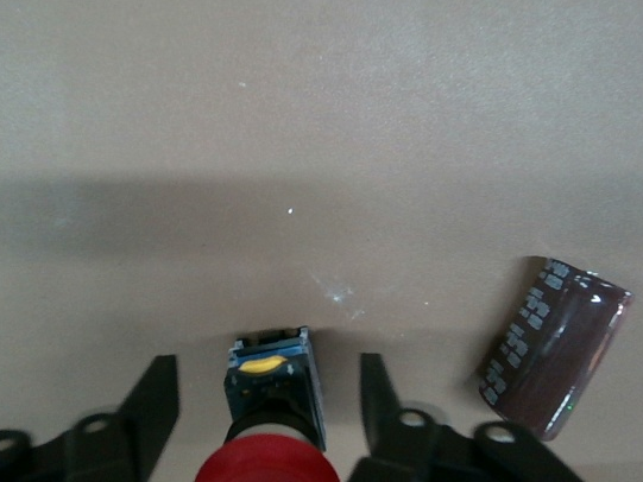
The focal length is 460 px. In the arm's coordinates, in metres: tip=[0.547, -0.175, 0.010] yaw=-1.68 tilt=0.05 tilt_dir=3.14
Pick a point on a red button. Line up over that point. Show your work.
Red button: pixel (265, 461)
Where the gripper would land: (269, 376)
Offset right in the picture ≈ 0.003 m
Offset up in the picture ≈ 0.009 m (as if seen from straight overhead; perspective puts the point's pixel below the landing spot)
Picture right, in the arm's axes = (cos(yaw), sin(yaw)) = (cos(-1.68), sin(-1.68)) = (-0.109, -0.994)
Picture up, in the arm's axes = (-sin(yaw), cos(yaw)) = (0.994, -0.109)
Move = offset right × picture right + offset up × picture up = 0.003 × (-0.109, -0.994) + 0.009 × (0.994, -0.109) = (0.009, -0.004) m
Goal = tip + move = (0.547, -0.175) + (0.009, -0.004) = (0.556, -0.179) m
Distance to move = √(0.009² + (-0.004)²) = 0.010 m
Lined up before moving (within 0.02 m)? 0.010 < 0.02, so yes
